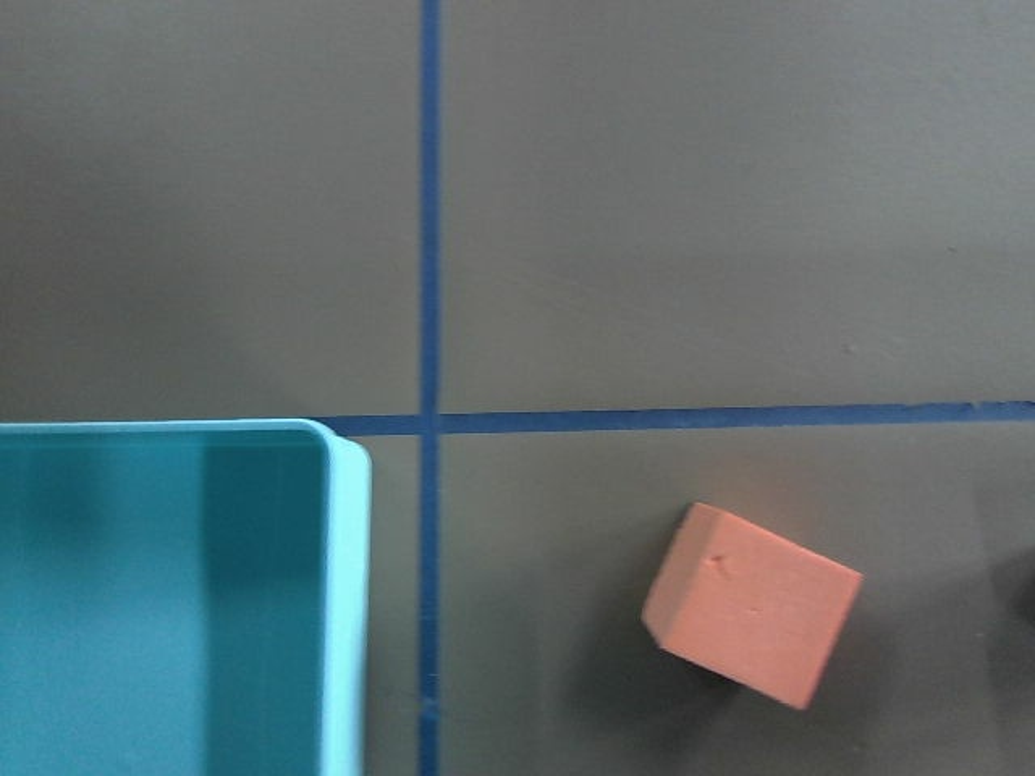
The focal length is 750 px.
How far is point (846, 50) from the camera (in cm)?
38.2
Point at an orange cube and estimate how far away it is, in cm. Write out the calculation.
Position in the image: (746, 602)
Edges: (663, 565), (834, 642)
Apparent size = √((834 − 663)² + (642 − 565)²) = 188 px
True size ≈ 7.9 cm
Depth = focal length × true size / apparent size = 750 × 7.9 / 188 = 31.5 cm
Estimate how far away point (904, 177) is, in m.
0.378
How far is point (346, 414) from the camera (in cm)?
37.1
